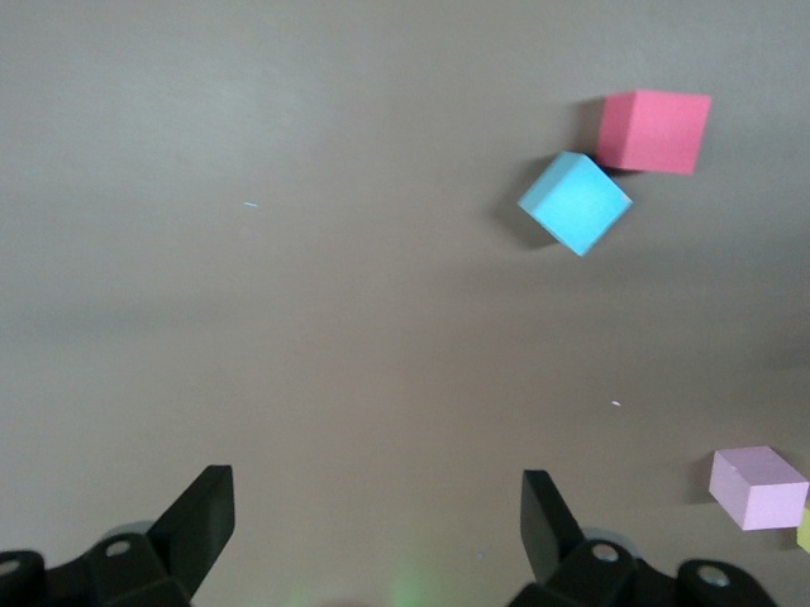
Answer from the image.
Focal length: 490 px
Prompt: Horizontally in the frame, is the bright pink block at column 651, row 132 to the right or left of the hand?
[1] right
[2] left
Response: 1

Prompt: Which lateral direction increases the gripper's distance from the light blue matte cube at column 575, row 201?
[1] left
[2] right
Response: 1

